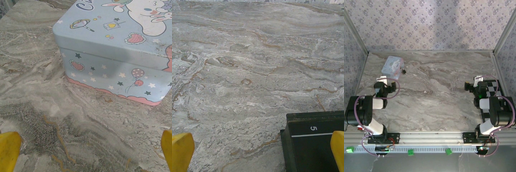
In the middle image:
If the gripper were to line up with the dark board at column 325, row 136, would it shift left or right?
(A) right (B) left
A
